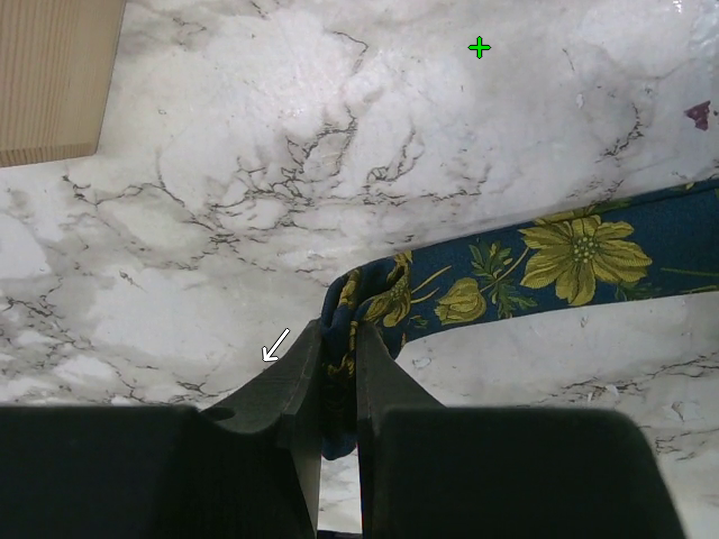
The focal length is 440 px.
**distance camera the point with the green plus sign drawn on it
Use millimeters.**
155

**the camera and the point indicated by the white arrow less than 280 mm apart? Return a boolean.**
true

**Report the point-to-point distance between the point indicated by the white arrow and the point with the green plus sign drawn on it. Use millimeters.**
169

